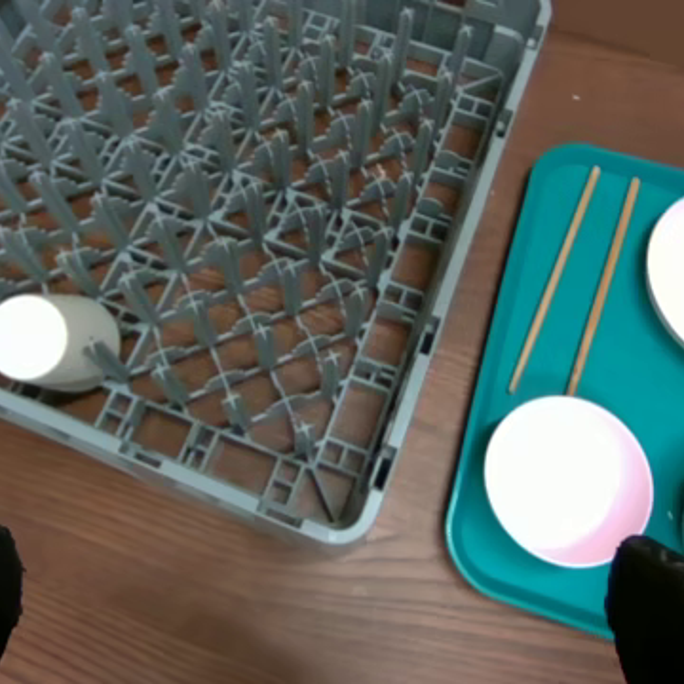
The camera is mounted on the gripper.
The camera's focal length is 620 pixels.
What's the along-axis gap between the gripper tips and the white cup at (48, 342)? Something like 0.292 m.
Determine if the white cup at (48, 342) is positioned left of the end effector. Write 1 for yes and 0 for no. 1
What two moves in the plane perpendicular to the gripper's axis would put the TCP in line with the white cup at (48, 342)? Shift 0.176 m to the left and 0.105 m down.
